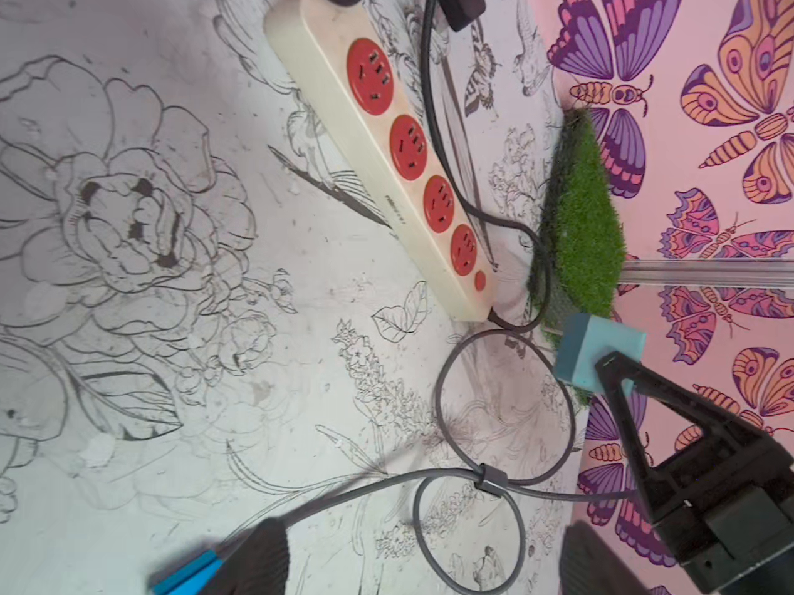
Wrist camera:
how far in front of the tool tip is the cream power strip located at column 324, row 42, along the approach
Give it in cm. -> The cream power strip located at column 324, row 42 is 18.1 centimeters ahead.
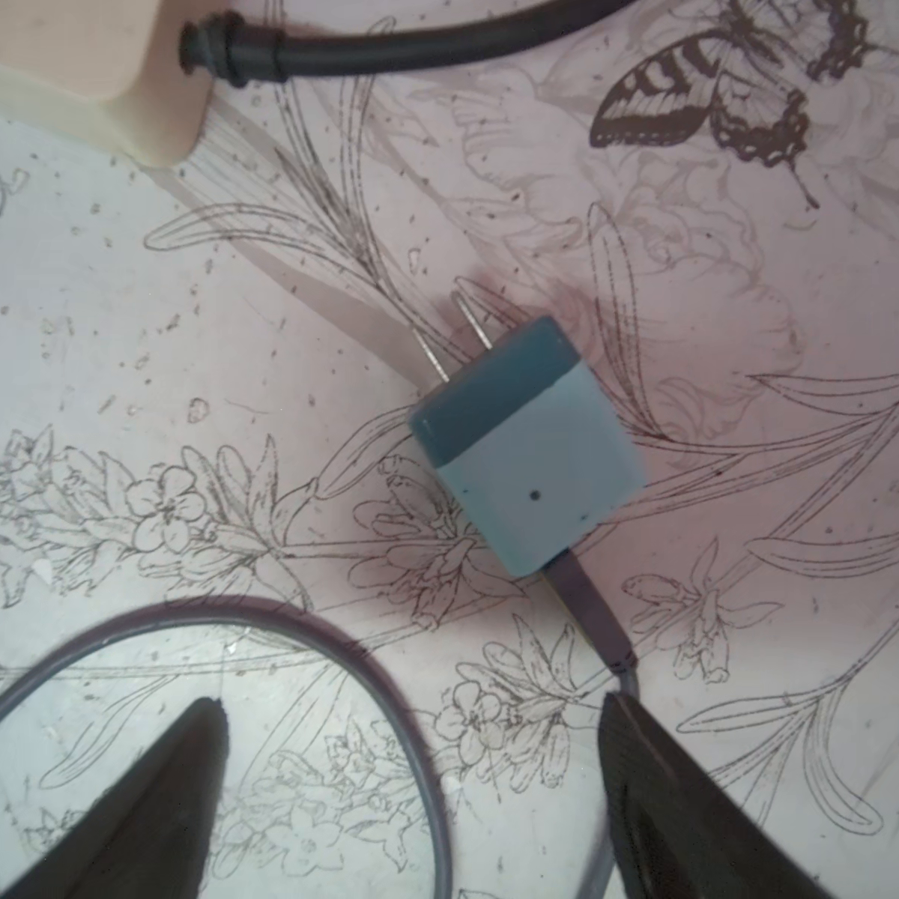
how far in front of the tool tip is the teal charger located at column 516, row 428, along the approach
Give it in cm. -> The teal charger located at column 516, row 428 is 4.1 centimeters ahead.
